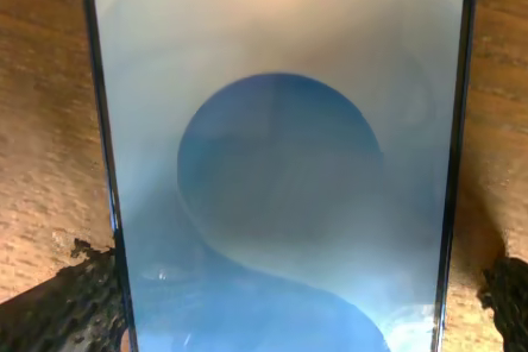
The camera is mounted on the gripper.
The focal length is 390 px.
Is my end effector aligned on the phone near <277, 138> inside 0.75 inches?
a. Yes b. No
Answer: b
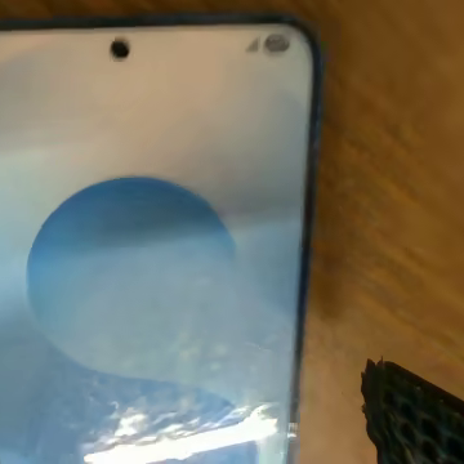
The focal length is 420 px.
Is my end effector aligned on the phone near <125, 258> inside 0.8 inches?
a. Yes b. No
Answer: b
